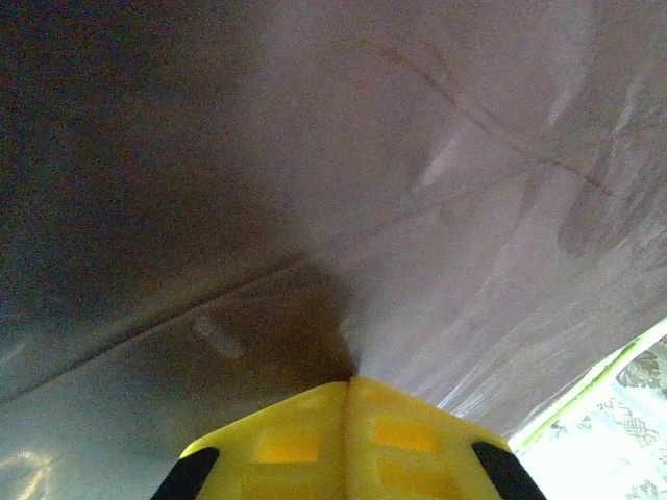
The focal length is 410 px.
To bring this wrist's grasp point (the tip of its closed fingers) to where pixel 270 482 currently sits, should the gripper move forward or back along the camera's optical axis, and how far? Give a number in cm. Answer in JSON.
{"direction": "back", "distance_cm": 3.4}

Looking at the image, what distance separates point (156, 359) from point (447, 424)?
0.049m

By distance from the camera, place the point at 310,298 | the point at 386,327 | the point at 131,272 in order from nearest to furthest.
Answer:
the point at 131,272 → the point at 310,298 → the point at 386,327

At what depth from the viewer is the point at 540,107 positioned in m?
0.074

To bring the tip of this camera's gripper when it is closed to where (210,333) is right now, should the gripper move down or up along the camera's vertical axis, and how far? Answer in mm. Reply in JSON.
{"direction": "up", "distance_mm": 21}

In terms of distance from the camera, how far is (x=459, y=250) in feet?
0.301

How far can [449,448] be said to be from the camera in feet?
0.204

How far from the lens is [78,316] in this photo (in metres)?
0.052

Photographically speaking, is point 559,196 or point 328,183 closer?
point 328,183

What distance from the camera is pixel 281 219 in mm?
60

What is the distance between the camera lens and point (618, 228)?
0.462ft

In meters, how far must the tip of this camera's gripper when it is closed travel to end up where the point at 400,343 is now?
0.020

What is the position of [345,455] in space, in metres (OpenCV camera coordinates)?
(0.001, 0.031, 0.061)

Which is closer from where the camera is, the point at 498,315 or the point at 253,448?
the point at 253,448

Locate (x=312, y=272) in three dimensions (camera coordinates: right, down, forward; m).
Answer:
(-0.004, 0.004, 0.070)

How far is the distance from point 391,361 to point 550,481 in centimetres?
76.3

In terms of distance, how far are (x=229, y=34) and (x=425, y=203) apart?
4.6 centimetres

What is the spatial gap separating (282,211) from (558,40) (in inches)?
2.07

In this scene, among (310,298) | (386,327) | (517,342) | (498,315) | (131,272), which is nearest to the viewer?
(131,272)

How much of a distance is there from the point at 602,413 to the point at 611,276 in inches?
24.27

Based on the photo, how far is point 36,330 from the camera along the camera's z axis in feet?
0.164

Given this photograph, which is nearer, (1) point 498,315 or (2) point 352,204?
(2) point 352,204

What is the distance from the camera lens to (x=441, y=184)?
2.90 inches

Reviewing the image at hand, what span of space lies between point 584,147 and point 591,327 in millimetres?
150

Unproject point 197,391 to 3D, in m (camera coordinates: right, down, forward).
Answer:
(-0.025, 0.026, 0.074)

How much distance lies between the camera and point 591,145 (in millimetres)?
94

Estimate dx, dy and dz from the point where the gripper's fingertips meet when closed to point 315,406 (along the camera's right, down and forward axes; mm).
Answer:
(-6, -4, -16)
